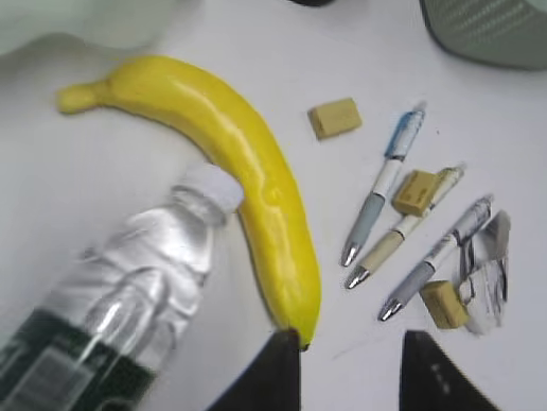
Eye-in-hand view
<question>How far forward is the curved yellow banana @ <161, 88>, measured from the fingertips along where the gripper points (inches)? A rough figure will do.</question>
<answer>7 in</answer>
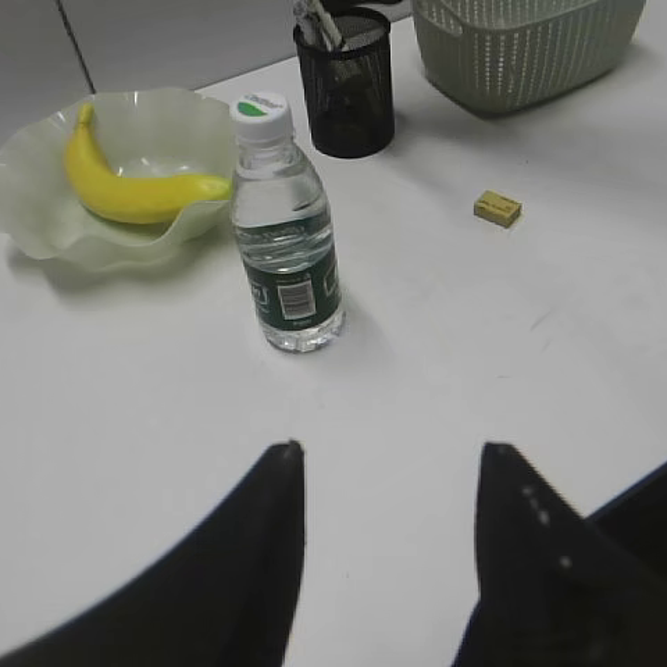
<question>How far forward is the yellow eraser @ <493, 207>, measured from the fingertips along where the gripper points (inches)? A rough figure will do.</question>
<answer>17 in</answer>
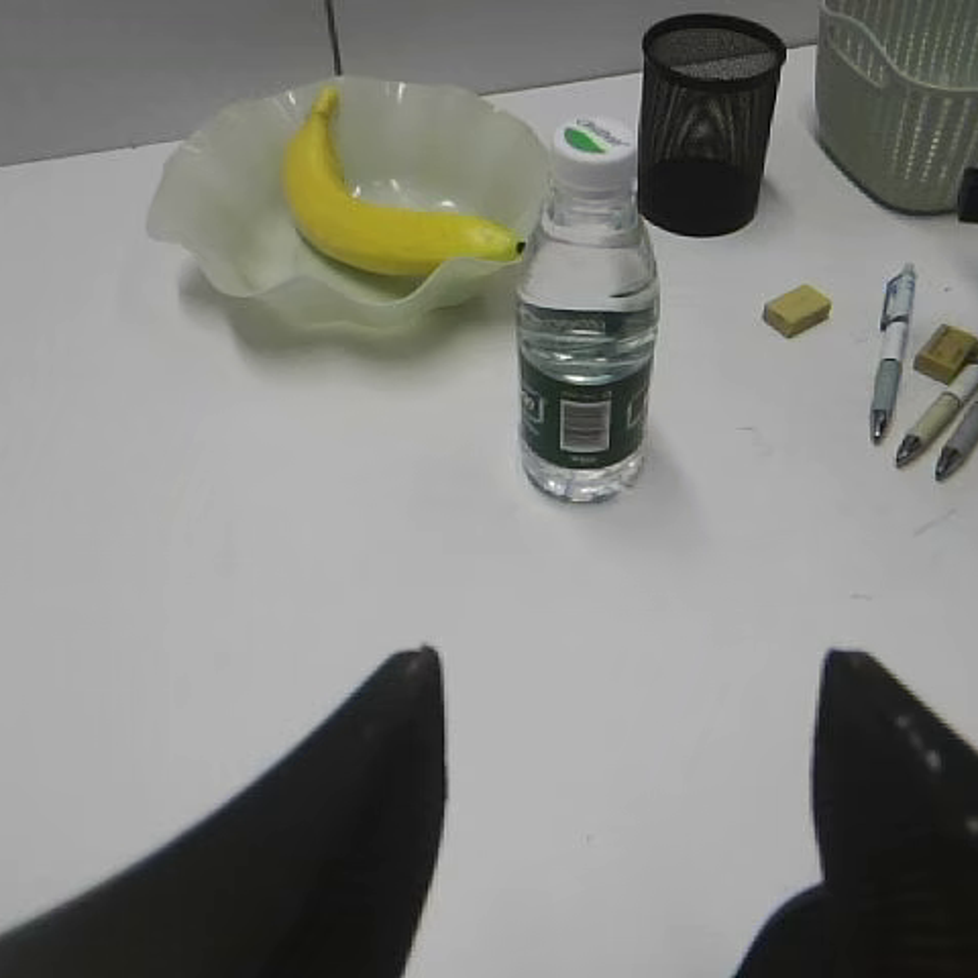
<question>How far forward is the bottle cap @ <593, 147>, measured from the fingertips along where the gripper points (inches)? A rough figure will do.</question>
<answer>10 in</answer>
